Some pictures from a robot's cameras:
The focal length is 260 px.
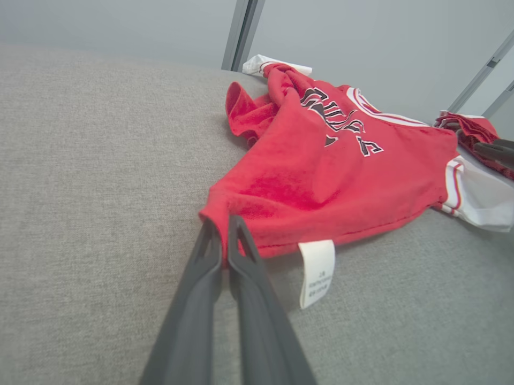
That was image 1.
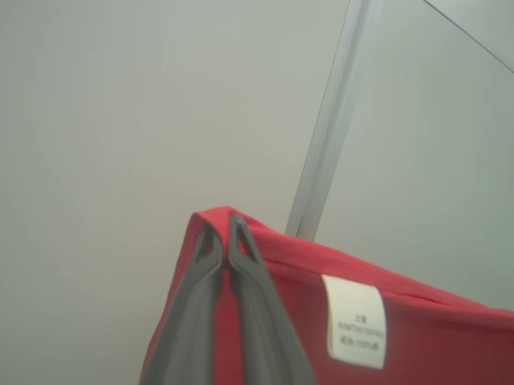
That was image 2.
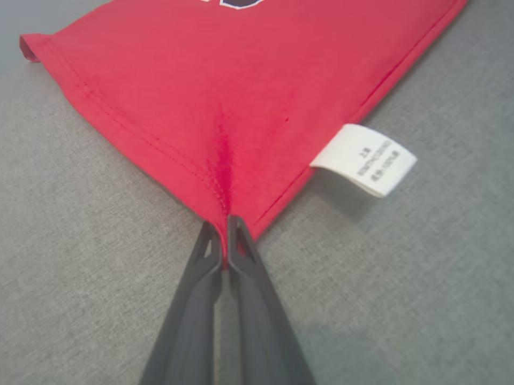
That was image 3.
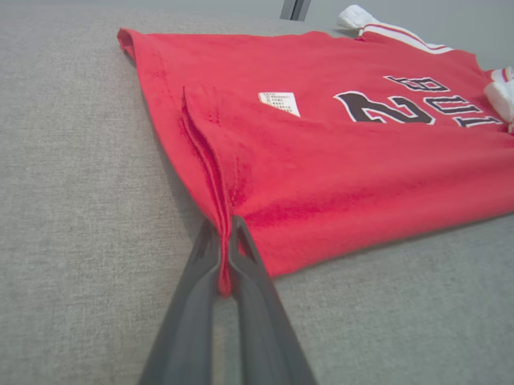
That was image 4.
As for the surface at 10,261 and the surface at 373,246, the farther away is the surface at 373,246.
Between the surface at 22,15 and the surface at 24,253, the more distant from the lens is the surface at 22,15.
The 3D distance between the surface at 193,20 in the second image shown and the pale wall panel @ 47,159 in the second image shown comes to 24.7 centimeters.
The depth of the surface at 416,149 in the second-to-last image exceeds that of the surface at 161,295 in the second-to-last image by 2.2 centimeters.
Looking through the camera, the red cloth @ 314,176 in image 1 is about 19.3 centimeters away.
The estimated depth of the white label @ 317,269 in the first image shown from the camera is 13.0 centimeters.
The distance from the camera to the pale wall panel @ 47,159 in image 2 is 28.3 centimeters.
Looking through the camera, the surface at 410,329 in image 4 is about 12.5 centimeters away.
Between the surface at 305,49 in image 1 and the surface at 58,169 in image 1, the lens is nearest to the surface at 58,169 in image 1.
